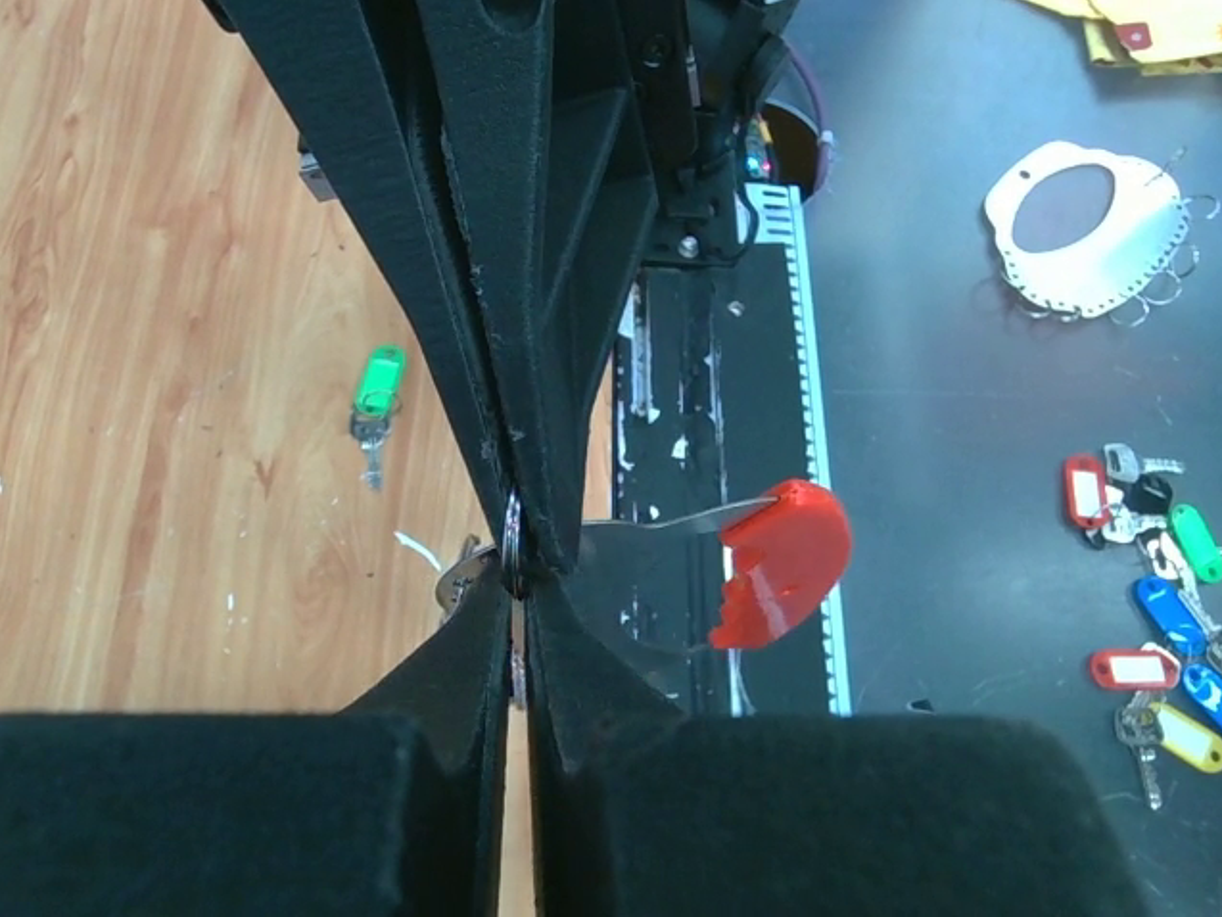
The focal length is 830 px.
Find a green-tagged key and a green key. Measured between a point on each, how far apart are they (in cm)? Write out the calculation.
Green-tagged key: pixel (384, 369), depth: about 50.3 cm
Green key: pixel (1186, 524), depth: about 49.9 cm
Difference in the image plane: about 49.7 cm
Depth difference = 50.3 - 49.9 = 0.4 cm
Total distance = sqrt(difference in the image plane^2 + depth difference^2) = sqrt(49.7^2 + 0.4^2) = 49.7 cm
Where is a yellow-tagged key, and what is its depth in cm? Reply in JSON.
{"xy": [1192, 743], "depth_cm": 45.5}
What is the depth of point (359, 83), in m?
0.105
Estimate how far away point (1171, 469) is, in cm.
51.9
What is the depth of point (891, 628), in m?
0.473
